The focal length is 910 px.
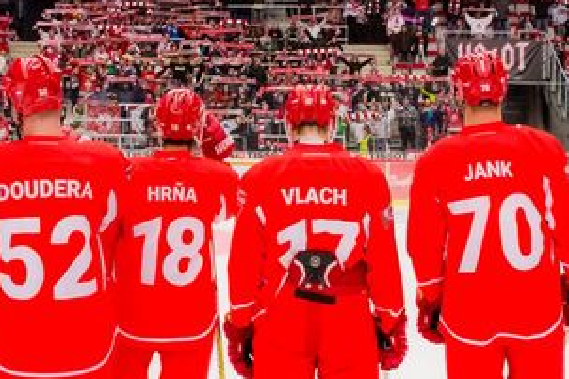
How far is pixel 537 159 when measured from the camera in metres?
3.56

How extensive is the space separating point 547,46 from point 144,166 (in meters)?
18.0

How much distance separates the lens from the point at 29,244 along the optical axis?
3285mm

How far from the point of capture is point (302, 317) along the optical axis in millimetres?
3521

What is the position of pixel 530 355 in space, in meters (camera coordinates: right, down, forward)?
(0.95, 0.64, 3.53)

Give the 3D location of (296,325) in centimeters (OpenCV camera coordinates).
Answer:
(5, 52, 352)

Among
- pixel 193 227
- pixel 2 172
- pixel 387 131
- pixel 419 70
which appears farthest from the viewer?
pixel 419 70

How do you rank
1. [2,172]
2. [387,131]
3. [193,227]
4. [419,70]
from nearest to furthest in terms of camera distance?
[2,172] → [193,227] → [387,131] → [419,70]

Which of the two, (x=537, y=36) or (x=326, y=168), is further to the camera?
(x=537, y=36)

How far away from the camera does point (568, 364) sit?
21.9ft

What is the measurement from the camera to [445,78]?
62.8 feet

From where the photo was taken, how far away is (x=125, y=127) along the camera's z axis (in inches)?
639

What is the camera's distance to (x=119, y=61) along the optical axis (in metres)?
20.0

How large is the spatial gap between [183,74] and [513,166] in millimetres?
16101

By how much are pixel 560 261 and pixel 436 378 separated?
299cm

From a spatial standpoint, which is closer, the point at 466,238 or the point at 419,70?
the point at 466,238

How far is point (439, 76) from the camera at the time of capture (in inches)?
768

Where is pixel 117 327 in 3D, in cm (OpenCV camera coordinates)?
(-73, 60, 400)

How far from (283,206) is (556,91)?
679 inches

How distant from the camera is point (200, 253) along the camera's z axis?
3.99 metres

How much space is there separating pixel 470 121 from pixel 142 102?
13.5 metres

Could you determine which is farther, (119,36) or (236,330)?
(119,36)

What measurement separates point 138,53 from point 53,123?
1810cm
